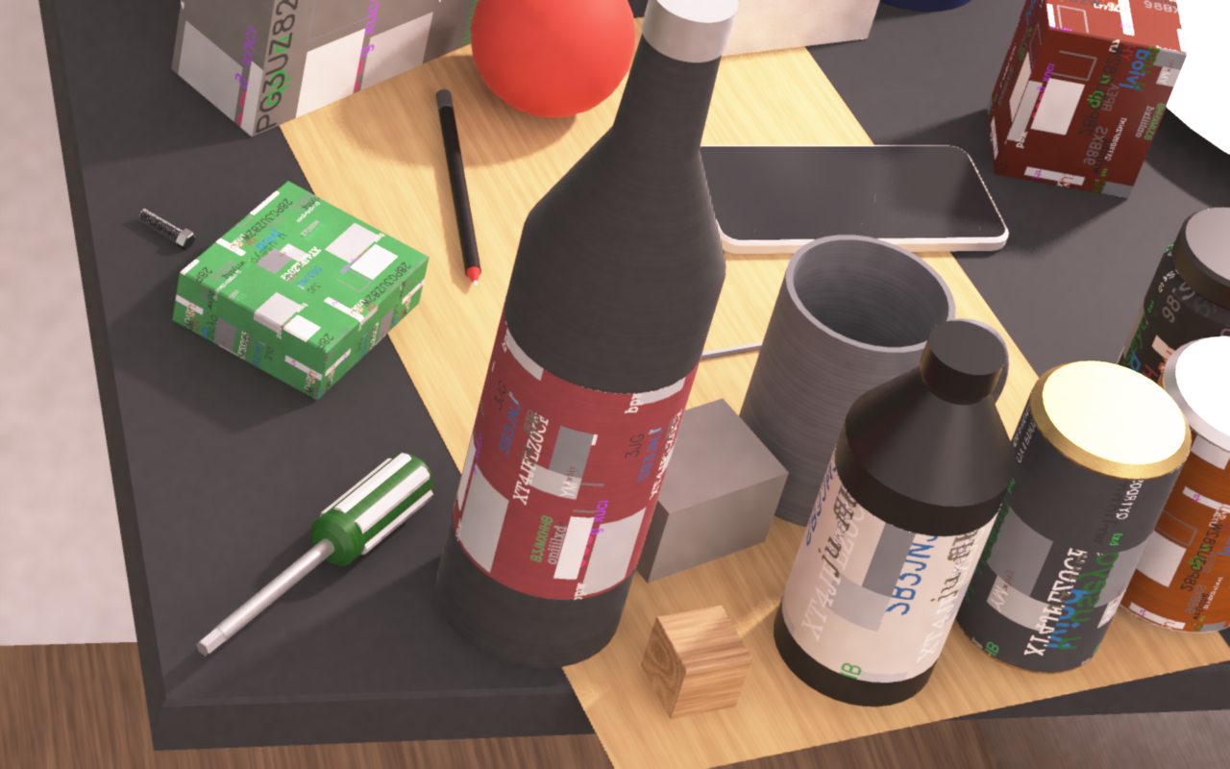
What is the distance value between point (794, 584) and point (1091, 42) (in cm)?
37.1

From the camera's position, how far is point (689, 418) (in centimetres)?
129.6

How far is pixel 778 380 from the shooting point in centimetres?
128.9

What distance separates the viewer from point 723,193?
146.6 centimetres

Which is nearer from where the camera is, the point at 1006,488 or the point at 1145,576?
the point at 1006,488

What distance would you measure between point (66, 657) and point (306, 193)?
3.424 feet

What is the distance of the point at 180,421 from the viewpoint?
4.237ft

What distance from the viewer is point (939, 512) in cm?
118.0

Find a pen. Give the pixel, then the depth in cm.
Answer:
(458,186), 143.1 cm

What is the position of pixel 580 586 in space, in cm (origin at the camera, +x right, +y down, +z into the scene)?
(-1.3, 7.8, 120.3)

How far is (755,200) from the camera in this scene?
1.467 meters

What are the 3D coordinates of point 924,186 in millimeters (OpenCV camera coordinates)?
(149, -96, 1503)

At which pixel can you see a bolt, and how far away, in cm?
(168,229), 137.0 cm

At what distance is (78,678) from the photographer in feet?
7.620

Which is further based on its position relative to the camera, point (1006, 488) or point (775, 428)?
point (775, 428)

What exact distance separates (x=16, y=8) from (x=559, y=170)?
593 mm

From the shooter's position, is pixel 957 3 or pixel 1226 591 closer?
pixel 1226 591

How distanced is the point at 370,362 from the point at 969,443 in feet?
0.960

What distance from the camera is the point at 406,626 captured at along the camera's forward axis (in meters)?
1.234
